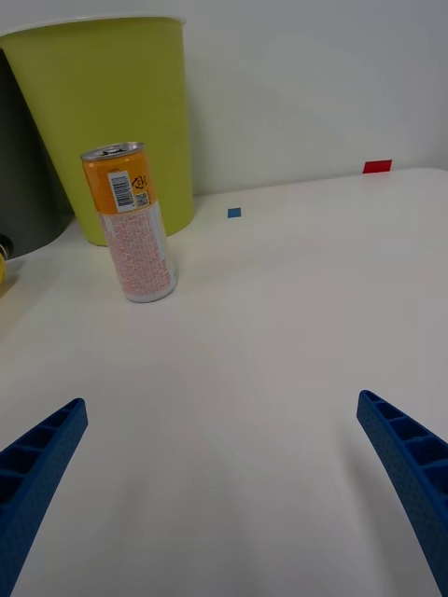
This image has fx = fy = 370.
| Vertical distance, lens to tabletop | 17.7 cm. |
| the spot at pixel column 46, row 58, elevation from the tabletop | 20.6 cm. |
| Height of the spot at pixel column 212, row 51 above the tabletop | 19.7 cm. |
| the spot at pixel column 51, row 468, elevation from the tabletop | 8.1 cm. |
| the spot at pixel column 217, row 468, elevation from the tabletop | 0.0 cm. |
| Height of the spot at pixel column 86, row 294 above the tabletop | 0.0 cm. |
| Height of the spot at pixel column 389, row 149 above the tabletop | 3.2 cm. |
